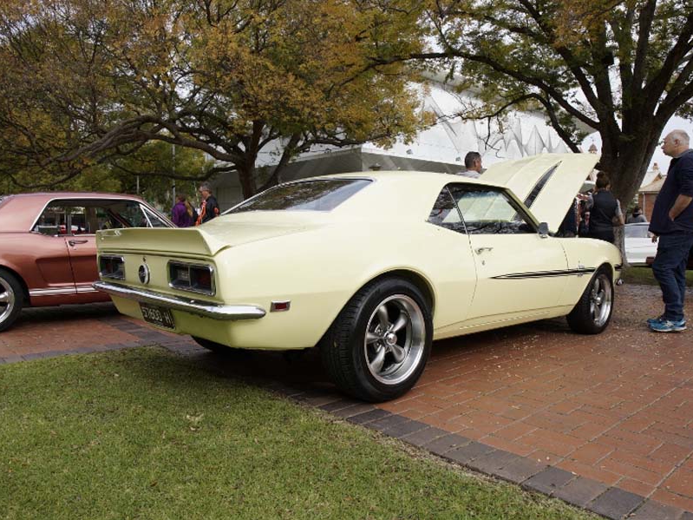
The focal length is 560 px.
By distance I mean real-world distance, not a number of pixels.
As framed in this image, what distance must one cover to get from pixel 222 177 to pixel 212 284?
3526 cm

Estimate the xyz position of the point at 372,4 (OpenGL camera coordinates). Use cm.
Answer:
(57, 558, -1230)

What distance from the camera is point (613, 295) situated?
6.09 metres

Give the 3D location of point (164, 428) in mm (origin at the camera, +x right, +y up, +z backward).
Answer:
(-1023, -946, -3181)

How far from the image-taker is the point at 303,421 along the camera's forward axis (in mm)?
3259

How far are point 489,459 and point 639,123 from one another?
11003mm

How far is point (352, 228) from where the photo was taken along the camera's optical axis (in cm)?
361

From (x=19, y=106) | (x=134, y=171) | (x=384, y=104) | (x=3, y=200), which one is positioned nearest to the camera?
(x=3, y=200)

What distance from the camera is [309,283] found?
10.8ft

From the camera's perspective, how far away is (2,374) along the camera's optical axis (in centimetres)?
430

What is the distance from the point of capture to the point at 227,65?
13.5 meters

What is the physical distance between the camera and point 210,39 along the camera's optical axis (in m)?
13.0

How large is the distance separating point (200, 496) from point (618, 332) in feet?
16.3

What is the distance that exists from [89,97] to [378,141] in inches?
374

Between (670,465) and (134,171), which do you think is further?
(134,171)

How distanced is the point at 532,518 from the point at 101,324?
19.1ft

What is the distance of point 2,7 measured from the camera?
44.6 feet

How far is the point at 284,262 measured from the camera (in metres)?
3.23

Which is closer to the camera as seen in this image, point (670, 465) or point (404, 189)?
point (670, 465)

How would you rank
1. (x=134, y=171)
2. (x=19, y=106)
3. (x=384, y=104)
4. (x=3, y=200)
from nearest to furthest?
(x=3, y=200) → (x=19, y=106) → (x=384, y=104) → (x=134, y=171)

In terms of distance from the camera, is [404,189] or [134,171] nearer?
[404,189]

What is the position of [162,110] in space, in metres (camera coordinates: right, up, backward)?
(-5.09, 4.14, -15.70)

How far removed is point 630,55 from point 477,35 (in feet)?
10.3
